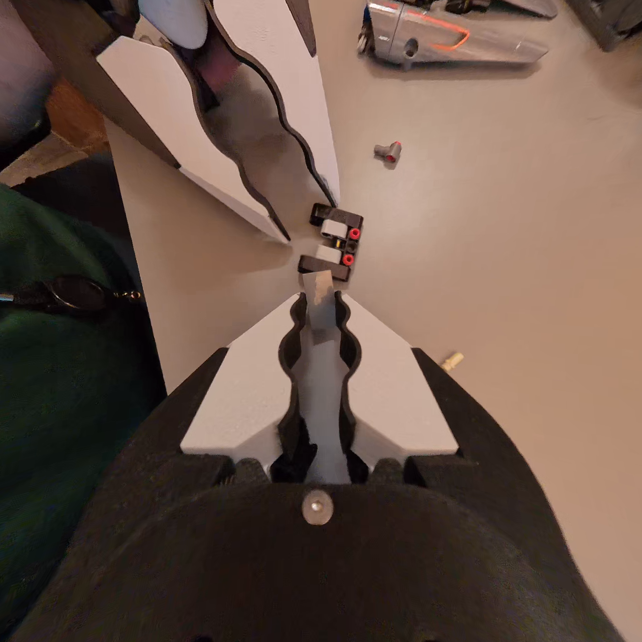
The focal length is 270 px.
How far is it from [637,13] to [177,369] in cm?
31.8

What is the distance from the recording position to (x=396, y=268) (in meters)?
0.161

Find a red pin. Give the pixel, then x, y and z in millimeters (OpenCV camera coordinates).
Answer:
[389, 152], at (41, -101, 161)

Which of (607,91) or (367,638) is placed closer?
(367,638)

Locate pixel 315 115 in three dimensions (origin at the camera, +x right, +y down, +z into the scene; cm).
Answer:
(-0.2, -9.5, 12.4)

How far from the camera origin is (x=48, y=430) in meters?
0.150

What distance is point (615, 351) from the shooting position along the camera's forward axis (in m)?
0.138

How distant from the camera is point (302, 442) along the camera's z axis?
0.159 metres

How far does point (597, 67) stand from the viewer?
15.3cm

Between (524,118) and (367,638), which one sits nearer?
(367,638)

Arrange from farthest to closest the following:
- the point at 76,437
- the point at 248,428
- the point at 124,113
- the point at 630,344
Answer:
the point at 76,437, the point at 630,344, the point at 124,113, the point at 248,428

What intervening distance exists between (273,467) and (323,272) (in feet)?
0.382

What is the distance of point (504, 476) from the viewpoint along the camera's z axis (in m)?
0.058

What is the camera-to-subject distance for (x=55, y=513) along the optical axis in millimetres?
148

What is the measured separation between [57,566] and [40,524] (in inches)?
1.10

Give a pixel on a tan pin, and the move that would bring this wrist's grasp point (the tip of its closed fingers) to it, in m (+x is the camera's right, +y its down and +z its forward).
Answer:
(452, 360), offset (0.070, 0.036, -0.007)

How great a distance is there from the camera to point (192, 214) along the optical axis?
0.188 meters

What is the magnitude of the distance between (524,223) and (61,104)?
0.755 m

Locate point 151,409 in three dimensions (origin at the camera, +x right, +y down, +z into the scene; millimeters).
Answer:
(-130, 68, 207)
